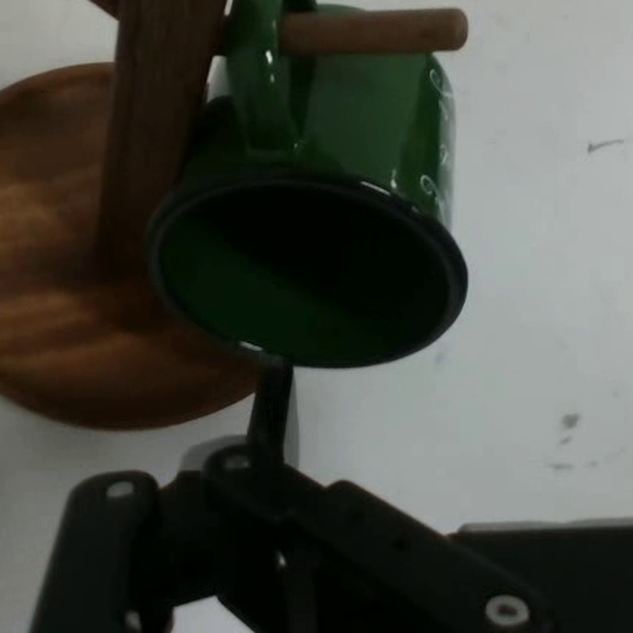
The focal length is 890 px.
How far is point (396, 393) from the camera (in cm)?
34.5
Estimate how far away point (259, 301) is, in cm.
27.1
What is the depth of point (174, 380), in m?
0.310
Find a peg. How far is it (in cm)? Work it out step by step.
Pixel: (371, 31)
Opposite edges: (280, 33), (467, 30)
Size in pixels = √((467 − 280)² + (33 − 30)²) = 187 px
Physical size ≈ 4.6 cm
Distance from the camera = focal length × physical size ÷ size in pixels = 890 × 4.6 ÷ 187 = 21.9 cm
